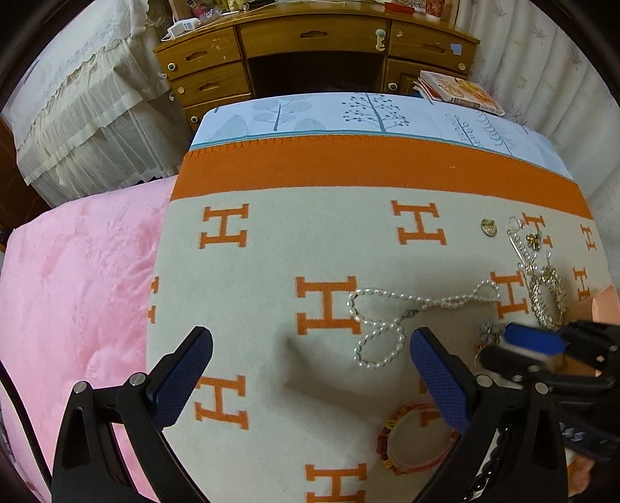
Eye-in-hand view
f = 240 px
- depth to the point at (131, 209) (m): 0.390
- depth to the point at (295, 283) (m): 0.180
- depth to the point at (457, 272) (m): 0.173
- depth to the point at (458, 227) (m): 0.187
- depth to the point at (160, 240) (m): 0.205
